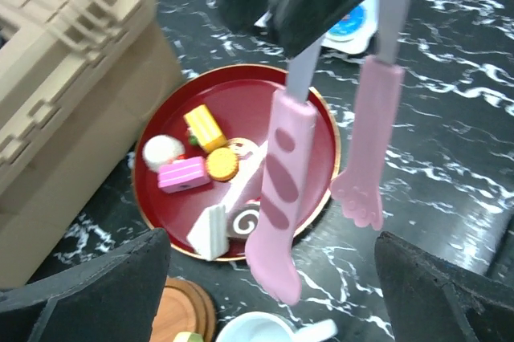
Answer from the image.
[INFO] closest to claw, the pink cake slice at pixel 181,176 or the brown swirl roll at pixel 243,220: the brown swirl roll
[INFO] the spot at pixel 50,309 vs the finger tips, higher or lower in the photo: lower
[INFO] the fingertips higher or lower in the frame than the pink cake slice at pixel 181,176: lower
